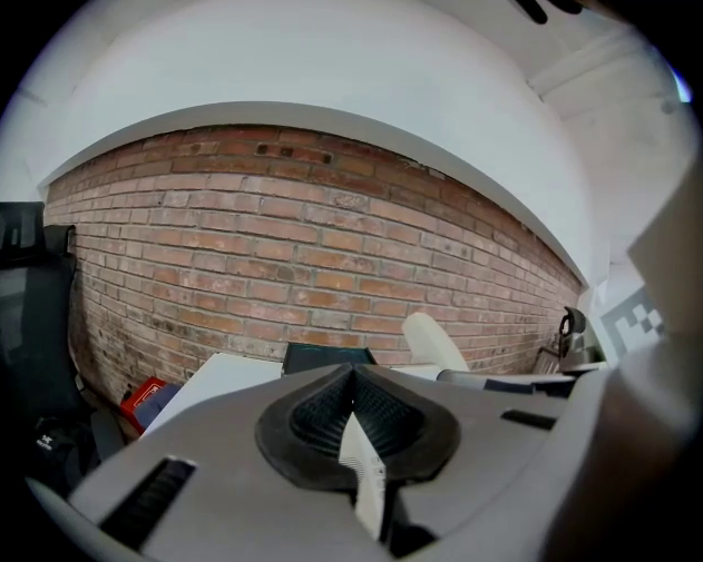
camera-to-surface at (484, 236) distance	0.57 metres
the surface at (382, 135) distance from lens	0.35 metres
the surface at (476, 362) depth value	0.65 metres
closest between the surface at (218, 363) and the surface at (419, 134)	the surface at (419, 134)
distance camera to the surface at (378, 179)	0.46 metres
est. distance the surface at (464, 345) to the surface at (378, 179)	0.72 metres
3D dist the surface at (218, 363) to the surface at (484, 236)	1.03 metres
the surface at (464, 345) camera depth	0.61 metres
